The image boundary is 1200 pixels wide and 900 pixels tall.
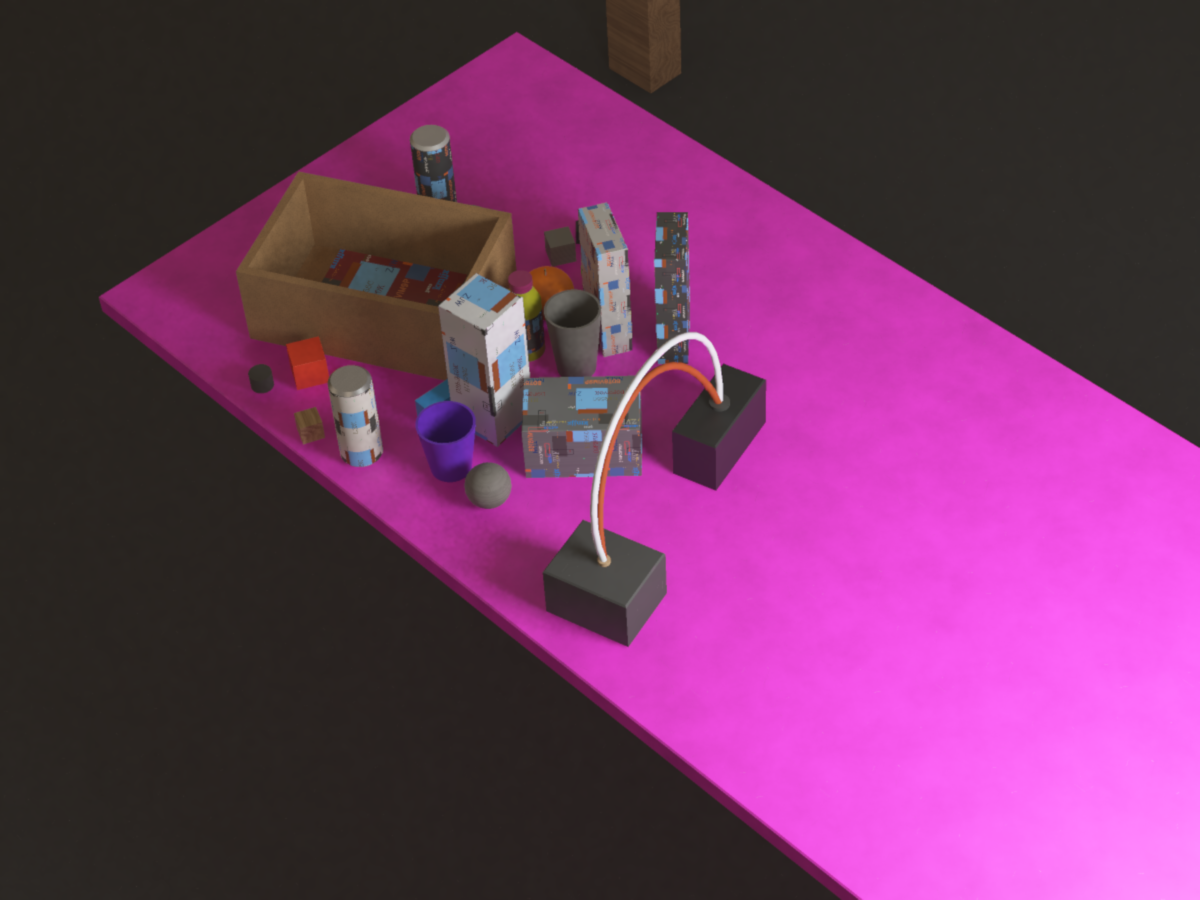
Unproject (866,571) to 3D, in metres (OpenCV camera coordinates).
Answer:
(0.314, 0.143, 2.814)

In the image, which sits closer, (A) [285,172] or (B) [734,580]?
(B) [734,580]

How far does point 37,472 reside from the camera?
161.07 inches

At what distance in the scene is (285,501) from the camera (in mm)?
4022

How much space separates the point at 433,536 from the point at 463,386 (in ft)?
0.634

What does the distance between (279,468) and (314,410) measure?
3.617 feet

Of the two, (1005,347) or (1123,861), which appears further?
(1005,347)

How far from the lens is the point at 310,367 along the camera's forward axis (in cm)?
303.3

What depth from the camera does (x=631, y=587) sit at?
8.910 feet

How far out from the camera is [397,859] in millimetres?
3534

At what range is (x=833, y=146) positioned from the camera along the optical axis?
457.5cm

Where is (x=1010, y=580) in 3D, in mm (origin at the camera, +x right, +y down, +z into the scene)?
(480, 153, 2796)

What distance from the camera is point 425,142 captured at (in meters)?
3.168

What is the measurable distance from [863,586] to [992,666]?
18.3 centimetres

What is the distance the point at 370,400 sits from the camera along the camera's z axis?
2.889 meters

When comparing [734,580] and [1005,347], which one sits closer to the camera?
[734,580]

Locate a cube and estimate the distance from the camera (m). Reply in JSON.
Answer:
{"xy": [560, 246], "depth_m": 3.168}

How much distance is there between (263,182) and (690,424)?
1.921 metres

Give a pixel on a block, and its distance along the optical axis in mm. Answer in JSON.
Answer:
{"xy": [309, 425], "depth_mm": 2973}
